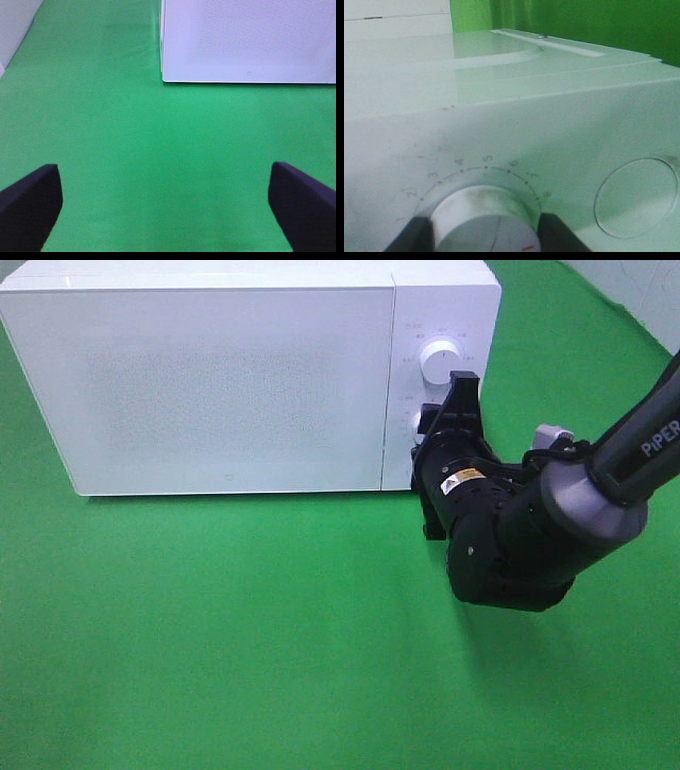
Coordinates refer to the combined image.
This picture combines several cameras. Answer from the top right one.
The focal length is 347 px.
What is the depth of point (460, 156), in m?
0.114
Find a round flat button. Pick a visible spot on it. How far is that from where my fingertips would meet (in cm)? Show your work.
Where the fingertips would meet: at (479, 244), depth: about 12.0 cm
Round flat button: at (635, 197), depth: about 13.5 cm
Ahead = object depth - fingertip depth = 13.5 - 12.0 = 1.5 cm
Right of the fingertips: about 6.0 cm
Down from the fingertips: about -1.5 cm
Straight-line distance = sqrt(ahead^2 + right^2 + down^2) = sqrt(1.5^2 + 6.0^2 + (-1.5)^2) = 6.4 cm
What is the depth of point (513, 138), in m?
0.116
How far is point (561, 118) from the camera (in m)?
0.117
